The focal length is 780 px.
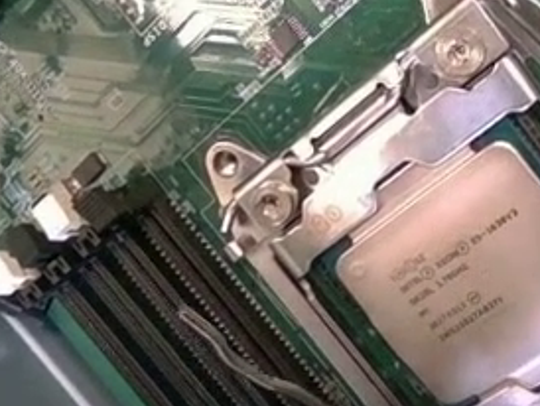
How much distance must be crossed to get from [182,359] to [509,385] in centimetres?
7.3

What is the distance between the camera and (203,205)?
0.169m

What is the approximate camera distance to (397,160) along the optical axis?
144 millimetres

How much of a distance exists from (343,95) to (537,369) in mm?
65

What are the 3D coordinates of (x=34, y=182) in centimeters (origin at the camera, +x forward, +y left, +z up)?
(18.2, 5.3, 0.4)

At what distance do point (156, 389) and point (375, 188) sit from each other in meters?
0.073

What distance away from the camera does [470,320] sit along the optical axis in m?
0.145

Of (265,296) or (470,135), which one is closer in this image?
(470,135)

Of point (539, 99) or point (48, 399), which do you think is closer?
point (539, 99)

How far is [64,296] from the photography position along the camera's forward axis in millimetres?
181

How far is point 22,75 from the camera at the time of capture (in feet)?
0.578

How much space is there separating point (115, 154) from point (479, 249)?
8.1 centimetres

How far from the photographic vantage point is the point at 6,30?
17.5cm

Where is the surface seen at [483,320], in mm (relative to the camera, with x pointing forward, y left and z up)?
(144, -41, -22)

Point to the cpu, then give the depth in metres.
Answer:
[479, 270], 0.142 metres

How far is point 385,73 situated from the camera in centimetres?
14.4

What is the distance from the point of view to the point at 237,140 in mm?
162

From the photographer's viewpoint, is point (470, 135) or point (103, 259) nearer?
point (470, 135)
